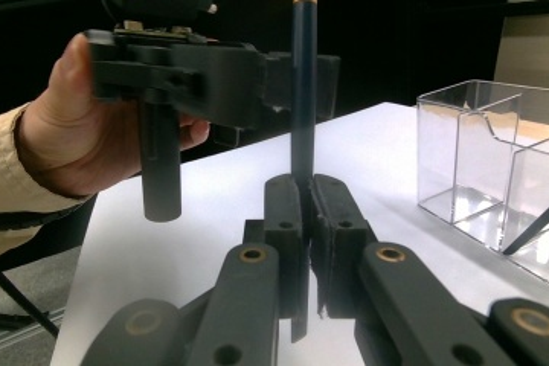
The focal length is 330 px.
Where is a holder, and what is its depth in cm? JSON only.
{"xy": [508, 148], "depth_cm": 20.1}
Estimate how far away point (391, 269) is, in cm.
6.6
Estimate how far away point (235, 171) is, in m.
0.45
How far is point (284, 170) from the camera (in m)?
0.42
